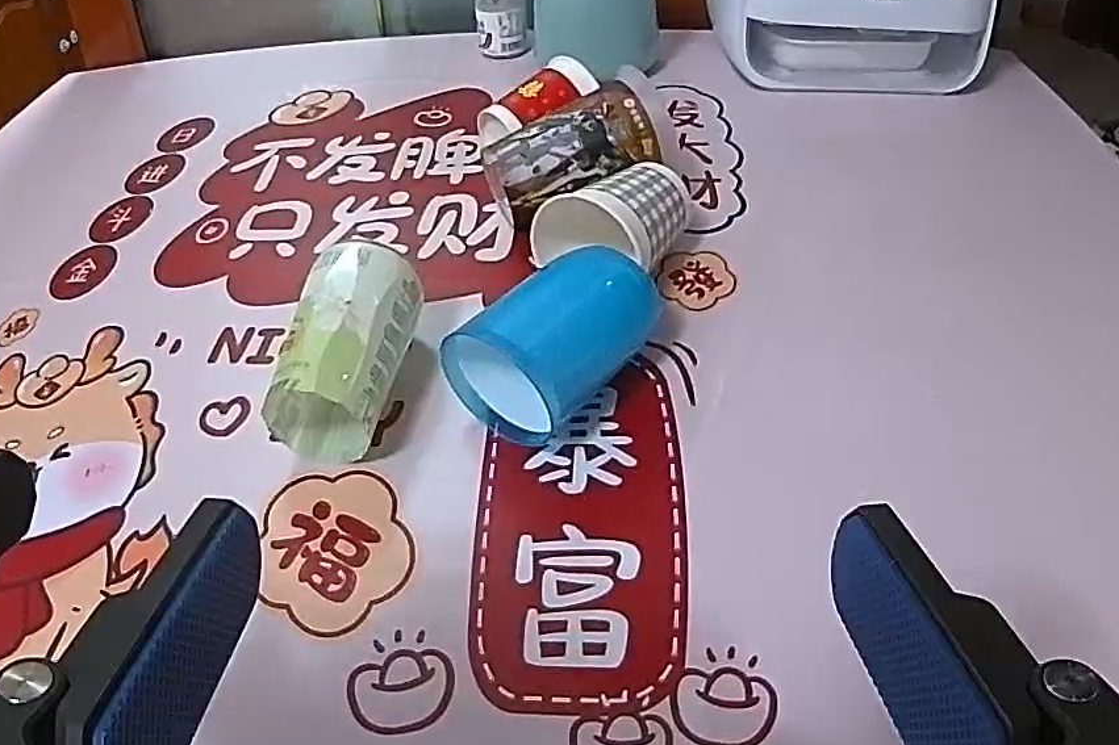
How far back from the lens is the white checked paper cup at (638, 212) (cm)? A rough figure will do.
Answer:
Its depth is about 45 centimetres.
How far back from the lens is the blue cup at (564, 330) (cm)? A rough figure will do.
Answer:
Its depth is about 38 centimetres.
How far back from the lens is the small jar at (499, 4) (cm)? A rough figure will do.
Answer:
Its depth is about 73 centimetres.
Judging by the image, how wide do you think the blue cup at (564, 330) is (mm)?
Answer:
That'd be about 64 millimetres.
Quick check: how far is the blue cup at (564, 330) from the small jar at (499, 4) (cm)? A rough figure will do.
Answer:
Around 46 centimetres.
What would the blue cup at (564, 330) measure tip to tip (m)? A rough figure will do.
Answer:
Maybe 0.12 metres.
